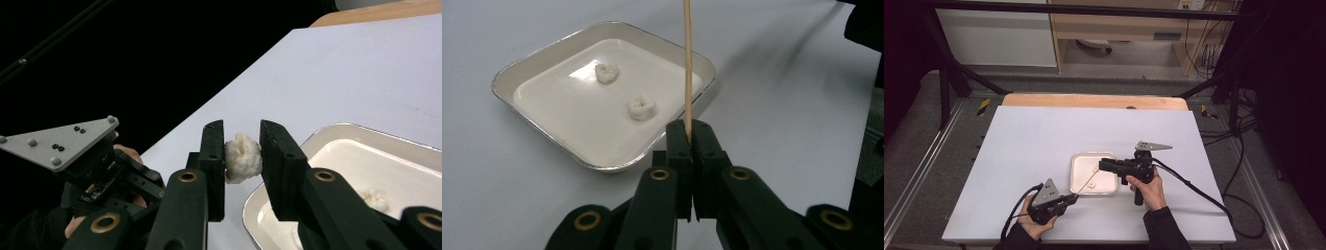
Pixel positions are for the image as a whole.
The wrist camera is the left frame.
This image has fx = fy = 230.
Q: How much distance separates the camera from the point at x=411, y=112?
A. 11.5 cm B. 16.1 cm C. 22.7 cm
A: C
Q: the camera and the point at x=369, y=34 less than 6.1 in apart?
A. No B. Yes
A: A
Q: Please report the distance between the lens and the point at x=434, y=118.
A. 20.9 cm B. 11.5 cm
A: A
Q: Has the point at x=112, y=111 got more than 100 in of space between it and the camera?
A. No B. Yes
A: A
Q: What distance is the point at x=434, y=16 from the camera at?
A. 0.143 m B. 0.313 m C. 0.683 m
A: B
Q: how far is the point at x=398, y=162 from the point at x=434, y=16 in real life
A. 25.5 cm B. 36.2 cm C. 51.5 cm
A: A
